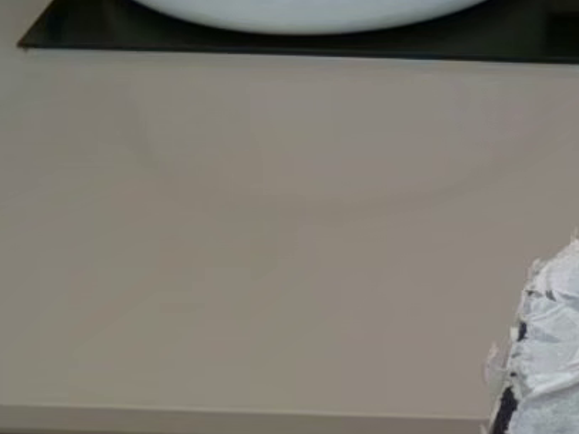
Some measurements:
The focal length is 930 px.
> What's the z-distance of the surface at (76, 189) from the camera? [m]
0.510 m.
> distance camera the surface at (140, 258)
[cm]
46.0 cm.
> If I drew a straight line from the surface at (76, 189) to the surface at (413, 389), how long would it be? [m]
0.222 m.
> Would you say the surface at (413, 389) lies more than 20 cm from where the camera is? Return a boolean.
True
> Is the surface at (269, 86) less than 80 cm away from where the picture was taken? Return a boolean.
True
